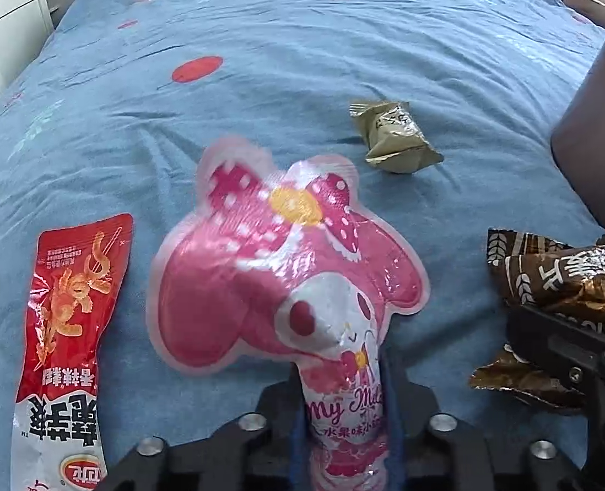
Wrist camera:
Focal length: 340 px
Prompt: Depth check: which is nearer the camera, the point at column 350, row 127 or the point at column 381, row 216?
A) the point at column 350, row 127 B) the point at column 381, row 216
Response: B

Prompt: what is distance of the point at column 401, row 173 to the camera
A) 78 millimeters B) 315 millimeters C) 156 millimeters D) 38 millimeters
Response: C

Prompt: For this image, determine the depth of the point at column 161, row 369.
A) 222 millimeters B) 444 millimeters C) 111 millimeters D) 56 millimeters
Response: C

Prompt: how far apart the point at column 350, row 127 and the point at column 401, row 173
A) 24 millimeters B) 78 millimeters C) 139 millimeters D) 44 millimeters
Response: D

Prompt: What distance is the point at column 196, row 160 from the camera at?
A) 264 millimeters B) 112 millimeters C) 172 millimeters D) 405 millimeters
Response: C

Prompt: Estimate the camera's range to the point at column 136, row 367.
A) 112 millimeters B) 56 millimeters
Response: A

Prompt: what's the real distance the point at column 381, row 216 to the point at column 124, row 156
A) 293 millimeters B) 44 millimeters C) 156 millimeters D) 83 millimeters
Response: C

